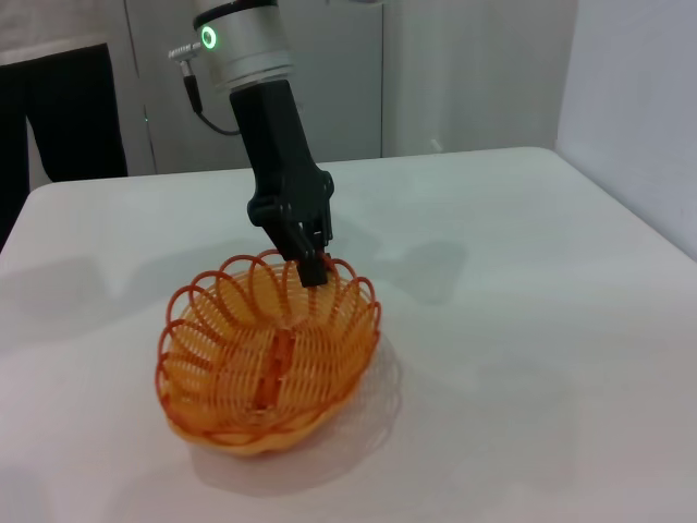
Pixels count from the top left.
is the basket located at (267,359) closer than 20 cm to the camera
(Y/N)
N
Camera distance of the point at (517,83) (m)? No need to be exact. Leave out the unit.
1.07
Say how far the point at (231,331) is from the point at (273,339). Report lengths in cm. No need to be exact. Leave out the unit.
3
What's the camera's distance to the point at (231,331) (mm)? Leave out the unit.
463
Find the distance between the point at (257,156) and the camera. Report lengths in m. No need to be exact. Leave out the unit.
0.43
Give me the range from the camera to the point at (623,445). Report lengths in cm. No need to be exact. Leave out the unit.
42
